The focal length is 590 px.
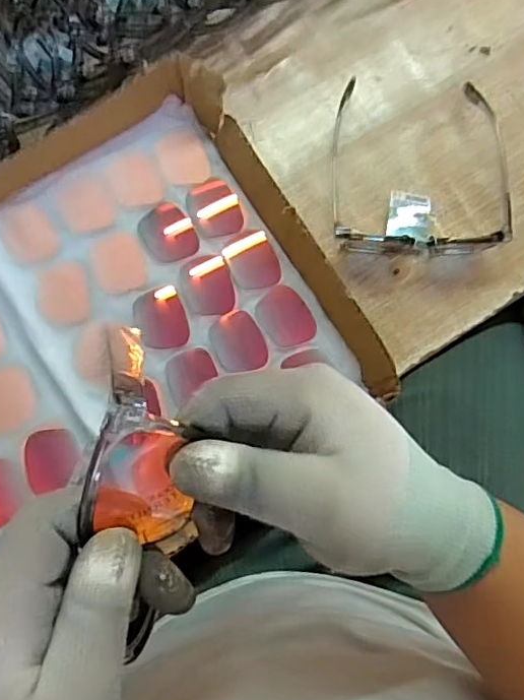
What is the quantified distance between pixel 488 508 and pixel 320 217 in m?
0.308

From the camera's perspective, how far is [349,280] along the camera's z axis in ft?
1.630

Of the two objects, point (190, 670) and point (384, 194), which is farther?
point (384, 194)

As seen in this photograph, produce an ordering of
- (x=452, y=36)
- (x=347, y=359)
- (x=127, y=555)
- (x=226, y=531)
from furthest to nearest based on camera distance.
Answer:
(x=452, y=36), (x=347, y=359), (x=226, y=531), (x=127, y=555)

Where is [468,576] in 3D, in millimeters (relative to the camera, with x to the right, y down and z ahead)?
(88, 97, 253)

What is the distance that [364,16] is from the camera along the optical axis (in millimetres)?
532

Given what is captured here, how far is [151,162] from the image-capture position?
0.486 meters

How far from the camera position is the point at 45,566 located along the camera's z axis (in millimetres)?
221

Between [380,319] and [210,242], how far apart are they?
6.10 inches

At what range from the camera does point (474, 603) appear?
281 millimetres

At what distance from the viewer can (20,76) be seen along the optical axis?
452 mm

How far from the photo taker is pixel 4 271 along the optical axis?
47.7 cm

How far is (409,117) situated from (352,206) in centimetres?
10.1

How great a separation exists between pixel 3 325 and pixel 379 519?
1.189 feet

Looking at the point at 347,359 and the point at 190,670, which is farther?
the point at 347,359

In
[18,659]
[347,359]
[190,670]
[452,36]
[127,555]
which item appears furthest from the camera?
[452,36]

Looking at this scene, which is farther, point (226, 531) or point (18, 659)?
point (226, 531)

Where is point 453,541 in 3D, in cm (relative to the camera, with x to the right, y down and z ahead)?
(8.0, 7.9, 24.5)

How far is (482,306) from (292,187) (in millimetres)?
193

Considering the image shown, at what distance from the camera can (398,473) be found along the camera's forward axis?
230 millimetres

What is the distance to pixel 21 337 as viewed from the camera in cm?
47.5

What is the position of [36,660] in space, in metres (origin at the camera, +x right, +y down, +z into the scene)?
(-0.078, 0.107, 0.212)

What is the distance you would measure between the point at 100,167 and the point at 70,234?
2.33 inches
